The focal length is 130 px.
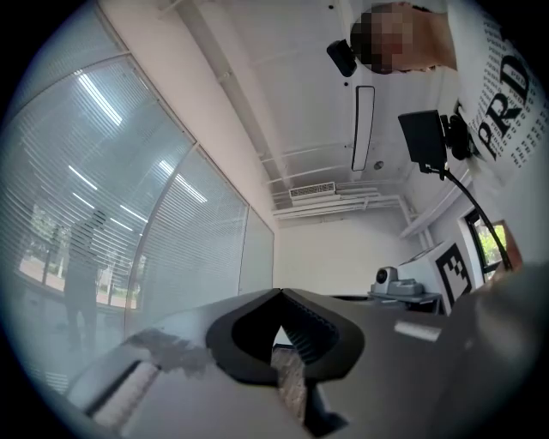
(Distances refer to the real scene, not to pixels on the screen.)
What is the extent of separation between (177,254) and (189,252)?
0.419ft

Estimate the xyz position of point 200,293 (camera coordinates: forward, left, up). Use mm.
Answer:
(1083, 788, -751)

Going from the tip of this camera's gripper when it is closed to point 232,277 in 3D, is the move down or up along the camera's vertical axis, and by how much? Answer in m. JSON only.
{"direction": "down", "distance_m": 0.724}

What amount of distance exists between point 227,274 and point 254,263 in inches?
27.42

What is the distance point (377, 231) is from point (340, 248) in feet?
3.606

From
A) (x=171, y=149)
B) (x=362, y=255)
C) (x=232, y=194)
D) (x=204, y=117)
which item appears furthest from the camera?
(x=362, y=255)

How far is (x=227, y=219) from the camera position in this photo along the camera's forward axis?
1636mm

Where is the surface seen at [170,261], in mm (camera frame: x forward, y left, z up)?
(853, 887, -344)

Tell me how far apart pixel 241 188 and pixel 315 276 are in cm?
246.8

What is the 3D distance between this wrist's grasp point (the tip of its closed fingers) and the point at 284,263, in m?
3.175

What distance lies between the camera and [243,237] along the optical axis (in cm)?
193.7

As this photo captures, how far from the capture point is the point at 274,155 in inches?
97.53

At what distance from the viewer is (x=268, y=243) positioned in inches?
112.07

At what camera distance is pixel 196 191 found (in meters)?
1.182

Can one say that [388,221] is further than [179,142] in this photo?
Yes

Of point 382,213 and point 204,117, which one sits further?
point 382,213

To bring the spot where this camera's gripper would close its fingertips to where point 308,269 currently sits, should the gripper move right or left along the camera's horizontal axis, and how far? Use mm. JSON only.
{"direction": "right", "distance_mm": 698}

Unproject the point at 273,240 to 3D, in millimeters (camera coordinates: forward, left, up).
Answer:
(3111, 128, -517)

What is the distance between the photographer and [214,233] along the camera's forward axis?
1.393 meters

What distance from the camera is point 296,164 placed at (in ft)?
8.819

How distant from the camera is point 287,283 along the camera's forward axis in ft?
9.456

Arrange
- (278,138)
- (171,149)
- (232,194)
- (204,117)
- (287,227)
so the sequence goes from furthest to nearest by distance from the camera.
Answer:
1. (287,227)
2. (278,138)
3. (232,194)
4. (204,117)
5. (171,149)

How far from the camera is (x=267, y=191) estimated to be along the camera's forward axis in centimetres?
296.5

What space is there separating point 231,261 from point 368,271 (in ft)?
9.571

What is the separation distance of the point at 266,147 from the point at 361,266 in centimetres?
336.1

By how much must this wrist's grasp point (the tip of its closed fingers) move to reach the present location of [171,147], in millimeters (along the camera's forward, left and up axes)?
(757, 963, 698)

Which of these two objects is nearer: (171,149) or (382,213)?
(171,149)
